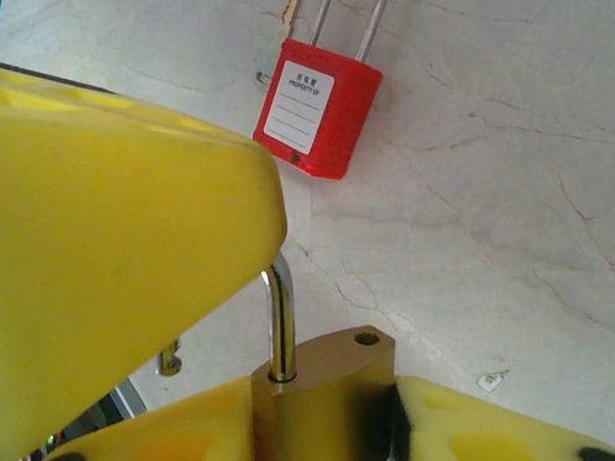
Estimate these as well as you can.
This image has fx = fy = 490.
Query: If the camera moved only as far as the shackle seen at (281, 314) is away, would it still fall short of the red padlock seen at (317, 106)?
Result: Yes
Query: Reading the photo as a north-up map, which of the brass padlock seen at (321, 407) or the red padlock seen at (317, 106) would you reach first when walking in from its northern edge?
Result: The red padlock
